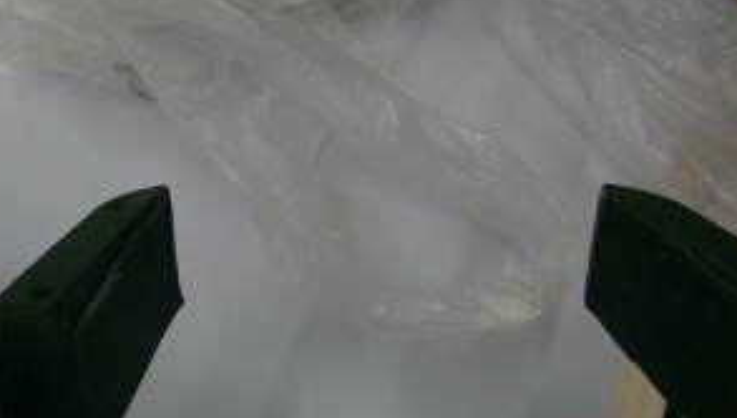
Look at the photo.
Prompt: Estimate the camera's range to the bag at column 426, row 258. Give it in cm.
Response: 20.2

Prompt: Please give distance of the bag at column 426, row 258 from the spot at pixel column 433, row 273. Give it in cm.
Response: 0.6

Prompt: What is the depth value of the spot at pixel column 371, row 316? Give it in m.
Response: 0.190

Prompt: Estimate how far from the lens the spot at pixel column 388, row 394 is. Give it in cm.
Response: 18.4

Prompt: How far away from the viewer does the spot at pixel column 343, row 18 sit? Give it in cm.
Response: 22.4

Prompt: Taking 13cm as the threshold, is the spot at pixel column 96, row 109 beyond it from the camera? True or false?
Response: True.

